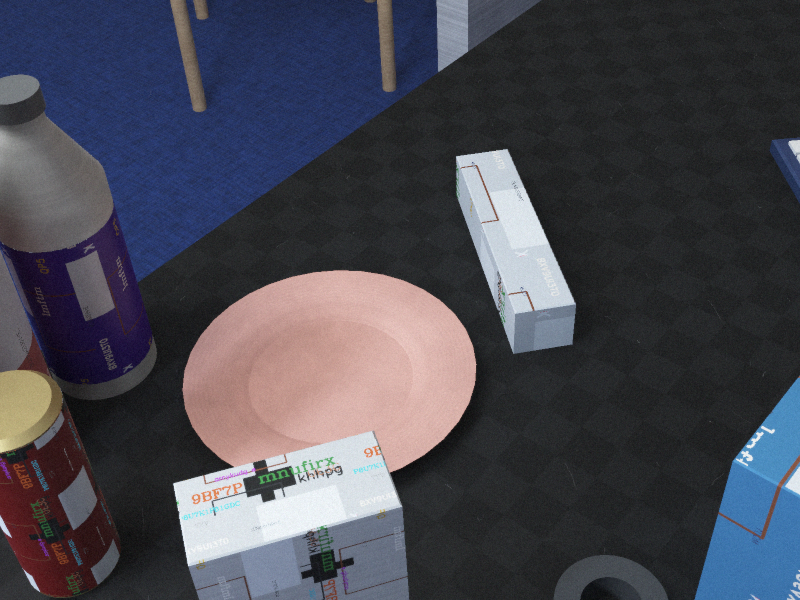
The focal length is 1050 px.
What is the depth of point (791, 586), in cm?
43.2
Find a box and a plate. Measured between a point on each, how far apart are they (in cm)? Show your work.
Box: pixel (514, 253), depth ≈ 71.2 cm
Plate: pixel (329, 369), depth ≈ 68.9 cm
Difference in the image plane ≈ 14.6 cm
Depth difference = 71.2 − 68.9 = 2.3 cm
Straight-line distance = √(difference in the image plane² + depth difference²) = √(14.6² + 2.3²) = 14.8 cm
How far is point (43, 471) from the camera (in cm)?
50.6
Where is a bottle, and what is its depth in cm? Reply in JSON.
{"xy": [68, 252], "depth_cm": 60.2}
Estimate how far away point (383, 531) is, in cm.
42.1
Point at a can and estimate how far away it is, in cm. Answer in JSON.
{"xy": [51, 491], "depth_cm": 51.6}
